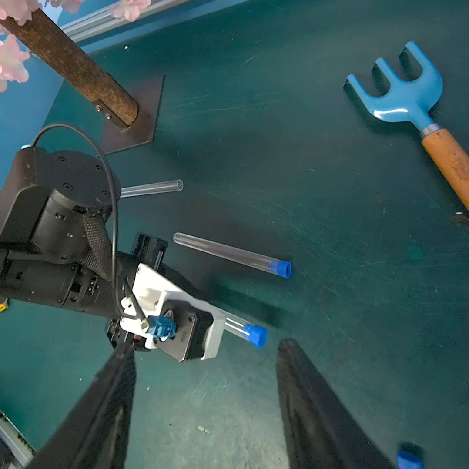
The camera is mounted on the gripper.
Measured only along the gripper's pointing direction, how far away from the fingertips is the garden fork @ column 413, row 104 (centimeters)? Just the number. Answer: 24.2
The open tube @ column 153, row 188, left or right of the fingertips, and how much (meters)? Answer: left 0.075
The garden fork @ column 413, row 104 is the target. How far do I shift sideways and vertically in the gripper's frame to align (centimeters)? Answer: right 21.5 and up 3.2
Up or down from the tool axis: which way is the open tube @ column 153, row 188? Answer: down
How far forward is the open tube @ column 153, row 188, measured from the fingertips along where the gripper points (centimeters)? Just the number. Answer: 35.6
